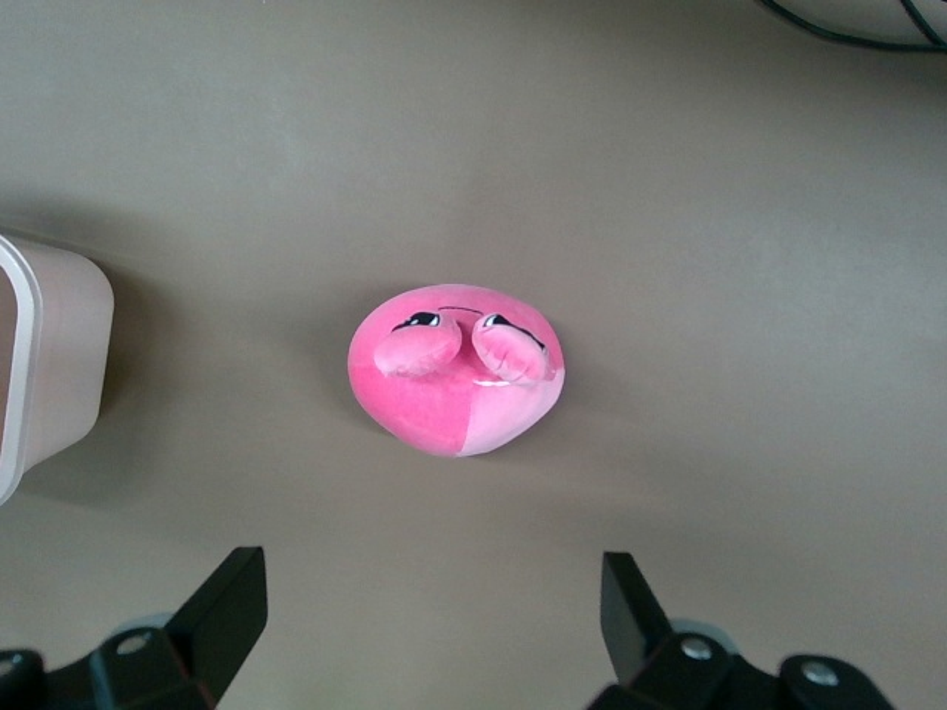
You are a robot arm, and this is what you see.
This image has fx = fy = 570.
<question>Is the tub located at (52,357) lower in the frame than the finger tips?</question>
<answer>no</answer>
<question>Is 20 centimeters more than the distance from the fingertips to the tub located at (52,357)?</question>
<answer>no</answer>
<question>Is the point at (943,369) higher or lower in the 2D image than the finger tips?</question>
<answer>higher</answer>
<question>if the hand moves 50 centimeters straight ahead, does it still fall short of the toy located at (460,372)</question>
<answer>no</answer>
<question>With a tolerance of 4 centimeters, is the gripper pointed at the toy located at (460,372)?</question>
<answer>yes</answer>
